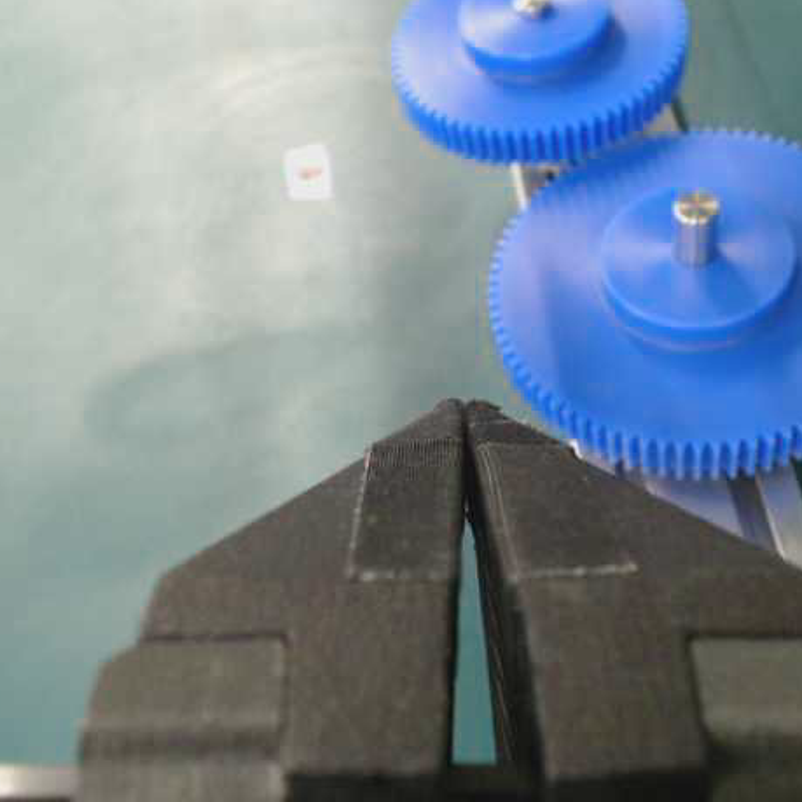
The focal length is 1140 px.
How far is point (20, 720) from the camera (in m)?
0.338
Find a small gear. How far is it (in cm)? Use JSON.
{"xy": [535, 63], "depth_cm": 35.1}
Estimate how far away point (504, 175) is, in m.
0.432
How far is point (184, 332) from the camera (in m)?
0.414
